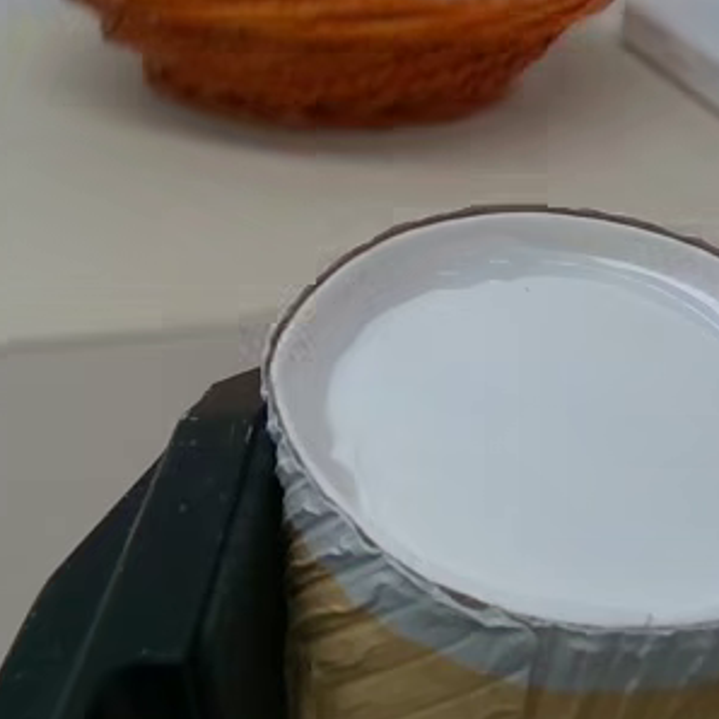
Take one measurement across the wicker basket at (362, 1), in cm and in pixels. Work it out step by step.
Physical size ≈ 23.2 cm
Endpoints: (80, 1), (609, 1)
Size in pixels = 609 - 80 = 529 px
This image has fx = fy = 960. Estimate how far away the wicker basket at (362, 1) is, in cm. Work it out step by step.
Distance from the camera = focal length * physical size / size in pixels = 960 * 23.2 / 529 = 42.1 cm
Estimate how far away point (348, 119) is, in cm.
43.4
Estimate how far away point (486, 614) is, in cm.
6.4
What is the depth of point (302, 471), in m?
0.07
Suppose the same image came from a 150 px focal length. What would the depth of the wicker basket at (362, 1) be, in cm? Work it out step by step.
Distance from the camera = focal length * physical size / size in pixels = 150 * 23.2 / 529 = 6.6 cm
